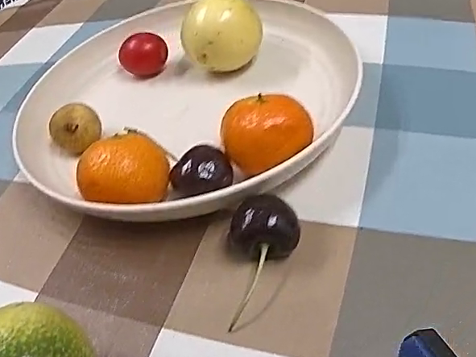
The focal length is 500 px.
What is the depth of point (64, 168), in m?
0.302
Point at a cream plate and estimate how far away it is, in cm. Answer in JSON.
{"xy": [320, 43], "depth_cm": 32.1}
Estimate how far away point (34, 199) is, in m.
0.300
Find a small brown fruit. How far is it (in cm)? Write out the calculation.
Pixel: (75, 128)
Opposite edges: (54, 143), (95, 111)
Size in pixels = √((95 - 54)² + (143 - 111)²) = 52 px
Actual size ≈ 3.3 cm
Depth = focal length × actual size / size in pixels = 500 × 3.3 / 52 = 31.7 cm
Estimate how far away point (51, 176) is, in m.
0.290
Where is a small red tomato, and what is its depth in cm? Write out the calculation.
Pixel: (143, 53)
Opposite edges: (117, 56), (167, 56)
Size in pixels = 167 - 117 = 50 px
Actual size ≈ 3.6 cm
Depth = focal length × actual size / size in pixels = 500 × 3.6 / 50 = 36.0 cm
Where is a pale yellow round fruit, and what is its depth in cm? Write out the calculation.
Pixel: (221, 31)
Opposite edges: (180, 33), (262, 33)
Size in pixels = 262 - 180 = 82 px
Actual size ≈ 5.5 cm
Depth = focal length × actual size / size in pixels = 500 × 5.5 / 82 = 33.5 cm
